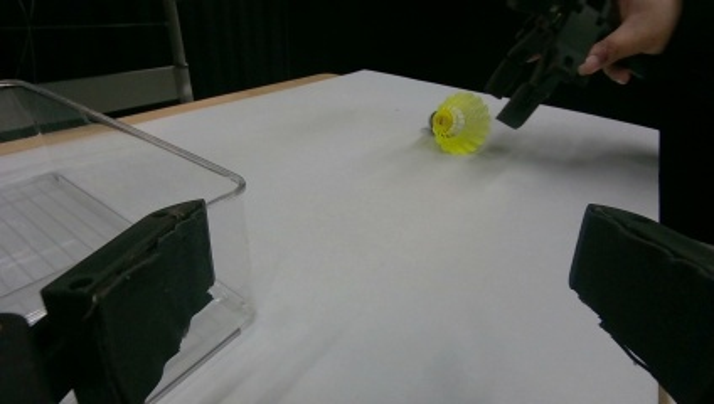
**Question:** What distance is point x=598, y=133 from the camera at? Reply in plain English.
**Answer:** In this image, the depth of point x=598, y=133 is roughly 19.4 inches.

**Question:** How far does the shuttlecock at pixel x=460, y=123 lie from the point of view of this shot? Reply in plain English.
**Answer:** The camera sees the shuttlecock at pixel x=460, y=123 at a depth of 15.8 inches.

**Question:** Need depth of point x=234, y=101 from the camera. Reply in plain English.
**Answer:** Seen from the camera, point x=234, y=101 lies at a depth of 20.3 inches.

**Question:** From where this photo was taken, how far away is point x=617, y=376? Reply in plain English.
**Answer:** The camera sees point x=617, y=376 at a depth of 7.0 inches.

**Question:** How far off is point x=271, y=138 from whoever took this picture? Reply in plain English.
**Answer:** From the viewpoint of this photo, point x=271, y=138 is 15.9 inches away.

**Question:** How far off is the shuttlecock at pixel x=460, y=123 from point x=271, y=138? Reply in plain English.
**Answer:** The segment joining point x=271, y=138 and the shuttlecock at pixel x=460, y=123 has a length of 8.2 inches.

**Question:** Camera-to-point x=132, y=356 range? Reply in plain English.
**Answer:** The camera sees point x=132, y=356 at a depth of 2.4 inches.

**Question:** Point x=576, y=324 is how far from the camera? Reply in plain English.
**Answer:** The distance from the camera to point x=576, y=324 is 8.0 inches.

